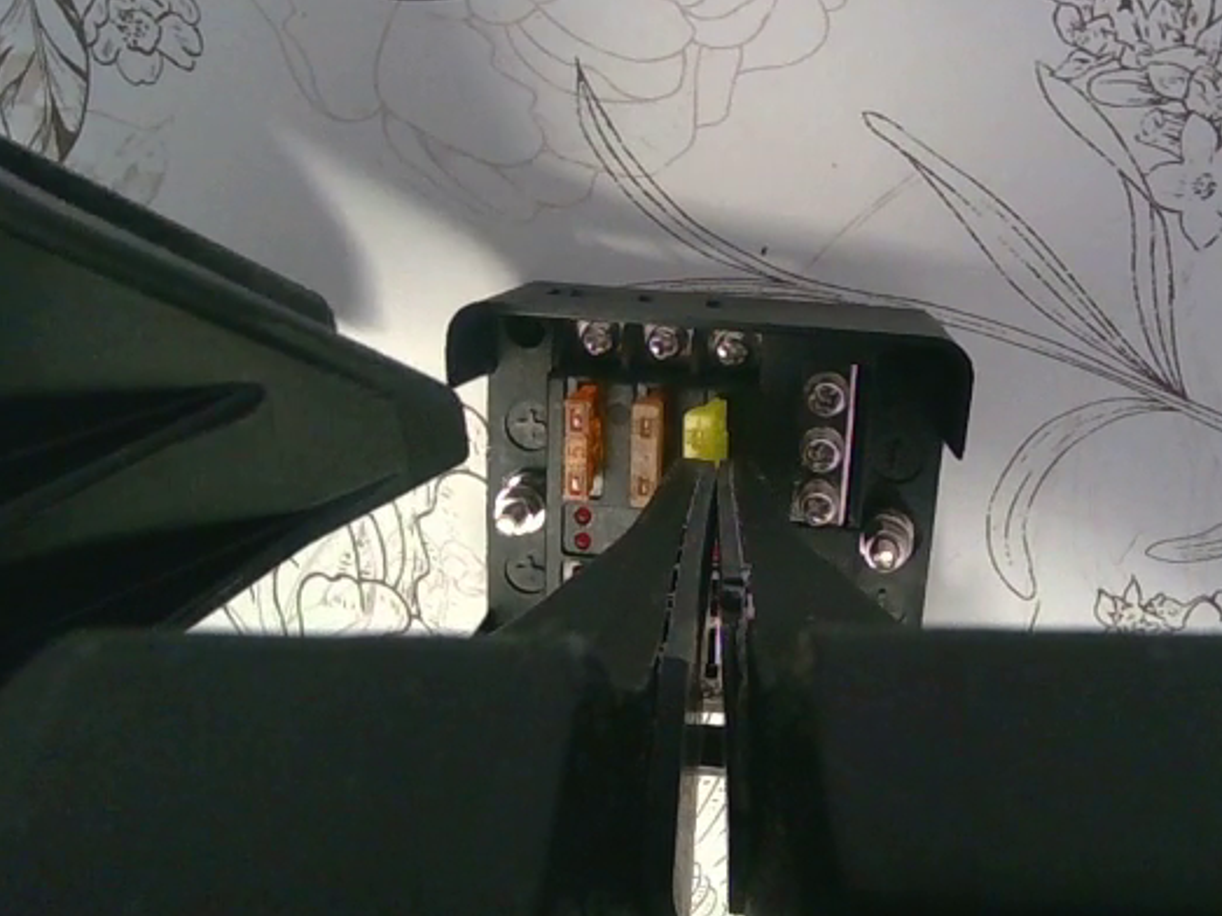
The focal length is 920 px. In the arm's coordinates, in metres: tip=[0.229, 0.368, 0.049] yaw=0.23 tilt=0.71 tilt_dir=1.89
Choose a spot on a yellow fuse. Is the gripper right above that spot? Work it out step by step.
Yellow fuse: at (706, 440)
Where the gripper would land: (716, 423)
Error right in the picture ≈ 0.001 m
Error up in the picture ≈ 0.005 m
Picture right, in the arm's axes = (cos(yaw), sin(yaw)) = (cos(0.23), sin(0.23)) = (0.974, 0.228)
Picture up, in the arm's axes = (-sin(yaw), cos(yaw)) = (-0.228, 0.974)
Move = error right · picture right + error up · picture up = 0.001 · (0.974, 0.228) + 0.005 · (-0.228, 0.974) = (0.000, 0.005) m
Goal = tip + move = (0.229, 0.368) + (0.000, 0.005) = (0.229, 0.373) m
Length of the move = √(0.000² + 0.005²) = 0.005 m
Lined up (within 0.02 m)? 0.005 < 0.02, so yes
